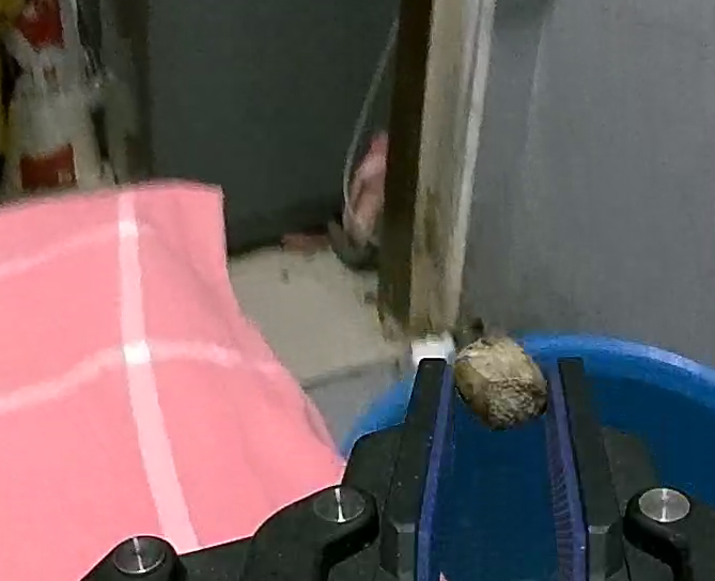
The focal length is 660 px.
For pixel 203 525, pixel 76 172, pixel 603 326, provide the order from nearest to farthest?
pixel 203 525 → pixel 603 326 → pixel 76 172

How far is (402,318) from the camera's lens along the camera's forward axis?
1.091 metres

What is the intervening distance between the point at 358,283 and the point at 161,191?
85.7cm

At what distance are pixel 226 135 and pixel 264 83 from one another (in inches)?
4.35

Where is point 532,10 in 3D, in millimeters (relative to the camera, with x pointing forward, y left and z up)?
(799, -227, 376)

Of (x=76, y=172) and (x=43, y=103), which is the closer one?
(x=43, y=103)

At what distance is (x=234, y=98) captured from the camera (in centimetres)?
108.1

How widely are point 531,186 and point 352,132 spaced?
427mm

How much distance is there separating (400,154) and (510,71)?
0.211 meters

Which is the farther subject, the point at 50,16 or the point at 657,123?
the point at 50,16

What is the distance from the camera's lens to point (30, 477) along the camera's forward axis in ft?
0.639

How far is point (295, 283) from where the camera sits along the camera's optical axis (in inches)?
47.98

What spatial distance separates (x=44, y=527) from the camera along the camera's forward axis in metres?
0.178

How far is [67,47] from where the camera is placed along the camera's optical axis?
1366 mm

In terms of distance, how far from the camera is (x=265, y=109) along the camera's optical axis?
1120 millimetres

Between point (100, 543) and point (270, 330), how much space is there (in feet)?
3.048

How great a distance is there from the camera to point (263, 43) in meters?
1.050

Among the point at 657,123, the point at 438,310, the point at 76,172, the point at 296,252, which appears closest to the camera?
the point at 657,123

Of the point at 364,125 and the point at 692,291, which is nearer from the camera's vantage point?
the point at 692,291

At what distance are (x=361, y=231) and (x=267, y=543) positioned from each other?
116.3cm

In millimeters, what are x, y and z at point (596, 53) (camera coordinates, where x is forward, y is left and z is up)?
(745, -295, 297)

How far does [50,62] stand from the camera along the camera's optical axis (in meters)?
1.345

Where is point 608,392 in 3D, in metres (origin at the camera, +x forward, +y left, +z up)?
(0.381, -0.152, -0.066)
